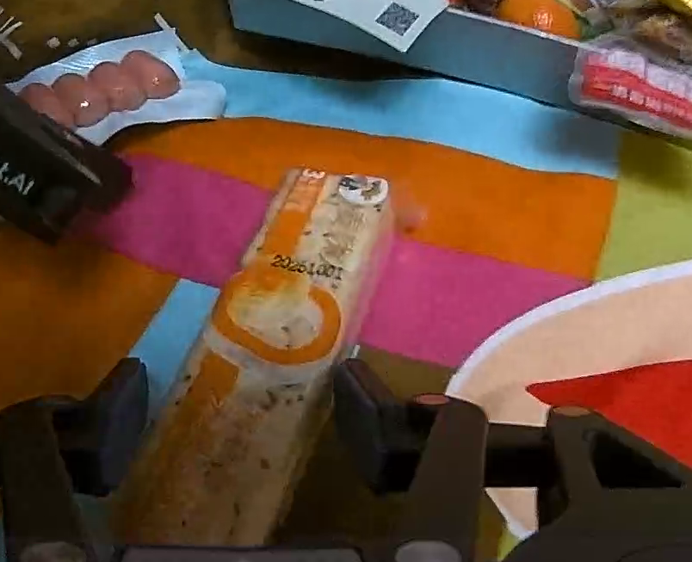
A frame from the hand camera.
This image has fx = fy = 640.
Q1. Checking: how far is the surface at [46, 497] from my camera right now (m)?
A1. 0.065 meters

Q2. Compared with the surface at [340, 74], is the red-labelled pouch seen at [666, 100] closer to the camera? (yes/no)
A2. Yes

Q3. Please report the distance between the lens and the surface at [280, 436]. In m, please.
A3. 0.135 meters

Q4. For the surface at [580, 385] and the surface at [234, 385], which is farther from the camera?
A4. The surface at [580, 385]

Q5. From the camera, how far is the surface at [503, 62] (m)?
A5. 0.226 meters

